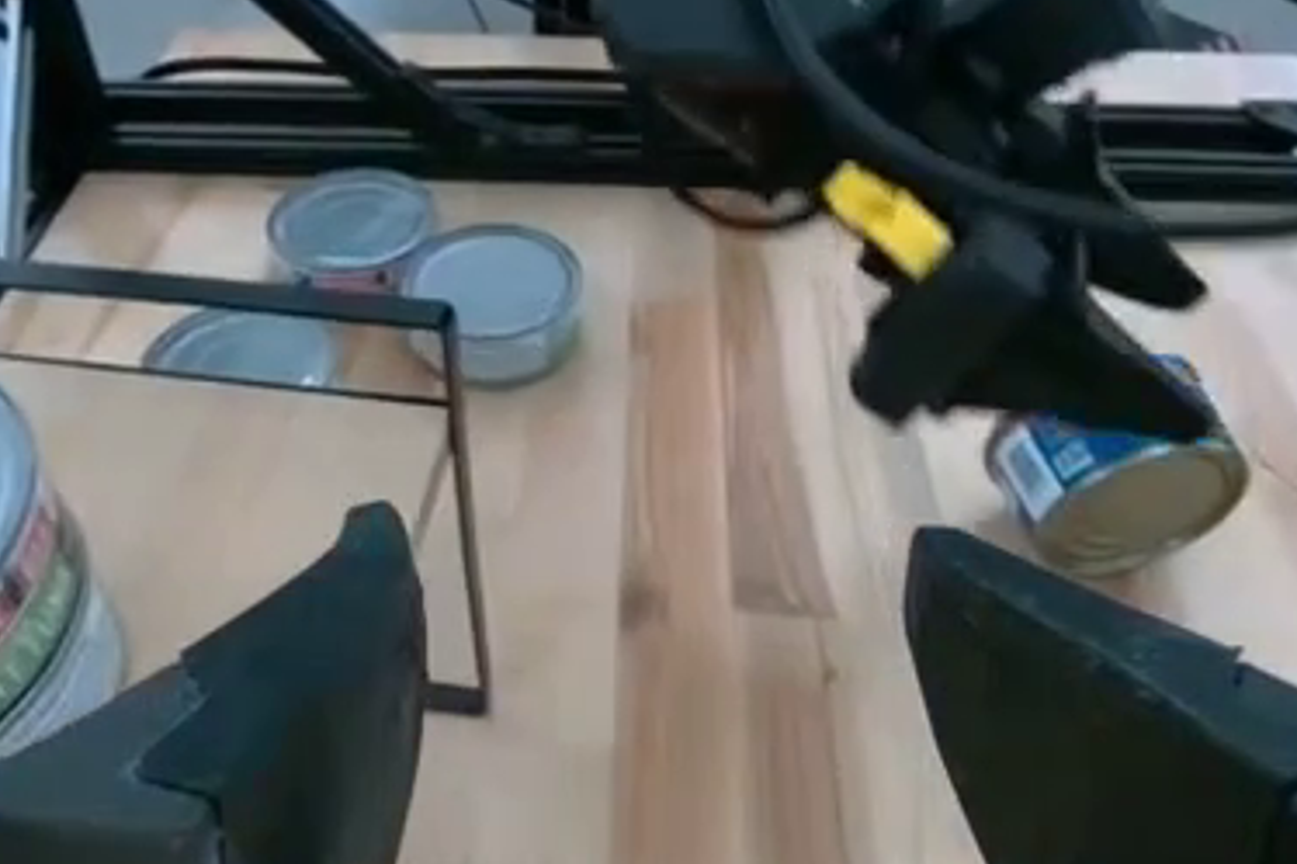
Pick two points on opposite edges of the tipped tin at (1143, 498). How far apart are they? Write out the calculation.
Real size ≈ 8.4 cm
Endpoints: (1005, 493), (1237, 503)
Size in the image = √((1237 − 1005)² + (503 − 493)²) = 232 px
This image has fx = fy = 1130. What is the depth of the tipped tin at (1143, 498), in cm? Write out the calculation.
Distance from the camera = focal length × real size / size in the image = 1130 × 8.4 / 232 = 40.9 cm
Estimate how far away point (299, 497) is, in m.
0.282
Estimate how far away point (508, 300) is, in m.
0.518
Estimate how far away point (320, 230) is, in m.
0.555
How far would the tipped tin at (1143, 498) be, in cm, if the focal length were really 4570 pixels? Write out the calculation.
Distance from the camera = focal length × real size / size in the image = 4570 × 8.4 / 232 = 165.5 cm
